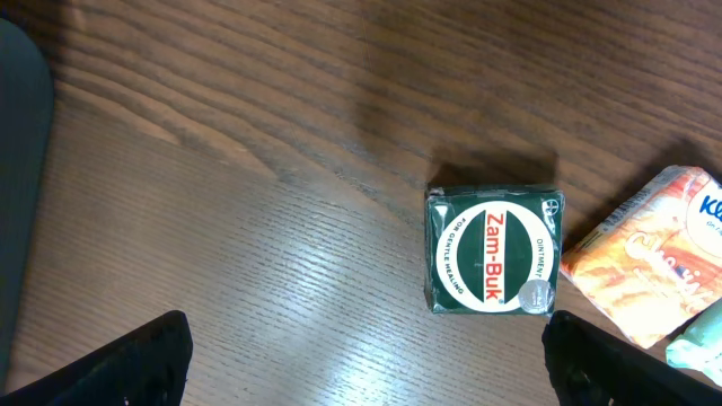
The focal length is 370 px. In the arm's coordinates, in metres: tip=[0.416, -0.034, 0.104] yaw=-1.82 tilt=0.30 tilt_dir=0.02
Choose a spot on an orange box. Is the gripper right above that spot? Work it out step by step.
Orange box: at (632, 276)
Where the gripper would land: (379, 231)
Error right in the image: about 0.119 m
Error up in the image: about -0.011 m
Image right, in the arm's axes = (cos(yaw), sin(yaw)) = (cos(-1.82), sin(-1.82)) = (-0.247, -0.969)
Image up, in the arm's axes = (-sin(yaw), cos(yaw)) = (0.969, -0.247)
Move = error right * image right + error up * image up = 0.119 * (-0.247, -0.969) + (-0.011) * (0.969, -0.247) = (-0.040, -0.113) m
Goal = tip + move = (0.416, -0.034) + (-0.040, -0.113) = (0.376, -0.147) m
Distance to move = sqrt((-0.040)^2 + (-0.113)^2) = 0.120 m
Lined up (within 0.02 m)? 0.120 >= 0.02, so no
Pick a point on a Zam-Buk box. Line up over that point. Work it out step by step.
Zam-Buk box: at (494, 263)
Where the gripper would land: (379, 231)
Error right in the image: about 0.057 m
Error up in the image: about -0.008 m
Image right, in the arm's axes = (cos(yaw), sin(yaw)) = (cos(-1.82), sin(-1.82)) = (-0.247, -0.969)
Image up, in the arm's axes = (-sin(yaw), cos(yaw)) = (0.969, -0.247)
Move = error right * image right + error up * image up = 0.057 * (-0.247, -0.969) + (-0.008) * (0.969, -0.247) = (-0.022, -0.053) m
Goal = tip + move = (0.416, -0.034) + (-0.022, -0.053) = (0.394, -0.087) m
Distance to move = sqrt((-0.022)^2 + (-0.053)^2) = 0.057 m
Already lined up (within 0.02 m)? 0.057 >= 0.02, so no
